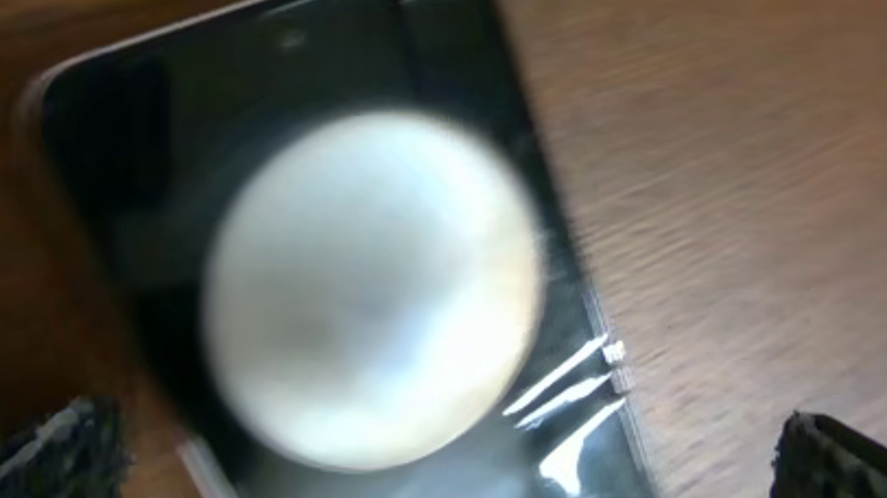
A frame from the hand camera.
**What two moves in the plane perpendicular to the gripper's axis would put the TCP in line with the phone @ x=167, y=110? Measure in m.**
Shift 0.037 metres to the left and 0.042 metres up.

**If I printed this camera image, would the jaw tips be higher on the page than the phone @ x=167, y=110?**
No.

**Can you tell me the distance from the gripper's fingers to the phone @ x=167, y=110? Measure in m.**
It's 0.058 metres.

